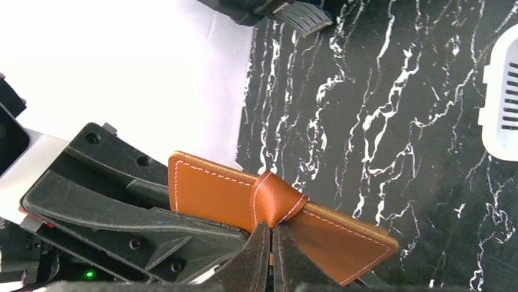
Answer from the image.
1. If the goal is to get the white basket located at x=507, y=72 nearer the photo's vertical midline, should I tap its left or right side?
Right
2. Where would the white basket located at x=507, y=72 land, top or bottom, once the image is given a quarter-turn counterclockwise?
Top
